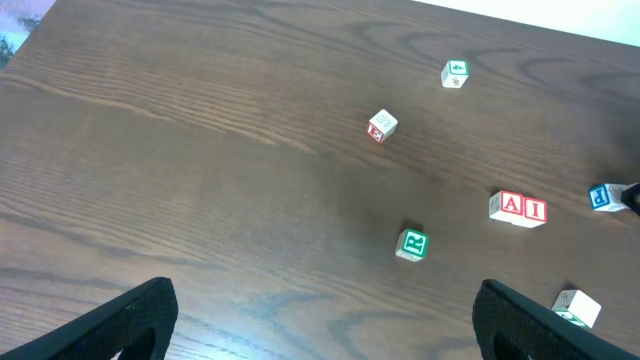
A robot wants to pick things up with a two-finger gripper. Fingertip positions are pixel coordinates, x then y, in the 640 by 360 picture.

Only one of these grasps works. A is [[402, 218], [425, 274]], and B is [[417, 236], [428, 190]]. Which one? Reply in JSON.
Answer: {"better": "A", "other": "finger_hits_object"}

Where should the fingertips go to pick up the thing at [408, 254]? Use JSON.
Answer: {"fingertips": [[389, 239], [428, 253]]}

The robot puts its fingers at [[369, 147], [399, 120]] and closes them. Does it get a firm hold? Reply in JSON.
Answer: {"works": true}

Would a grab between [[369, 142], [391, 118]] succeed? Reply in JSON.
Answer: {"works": true}

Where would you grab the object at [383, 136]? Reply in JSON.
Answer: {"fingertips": [[367, 149], [400, 117]]}

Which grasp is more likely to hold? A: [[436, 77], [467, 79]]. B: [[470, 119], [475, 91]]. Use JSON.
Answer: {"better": "A", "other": "misses"}

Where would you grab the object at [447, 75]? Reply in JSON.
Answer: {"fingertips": [[441, 65], [448, 91]]}

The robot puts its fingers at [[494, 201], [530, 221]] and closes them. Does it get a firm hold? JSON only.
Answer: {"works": false, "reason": "too_narrow"}

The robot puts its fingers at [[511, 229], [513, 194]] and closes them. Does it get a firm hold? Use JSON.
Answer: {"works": true}

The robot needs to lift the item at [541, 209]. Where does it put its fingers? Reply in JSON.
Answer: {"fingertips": [[497, 234], [519, 189]]}

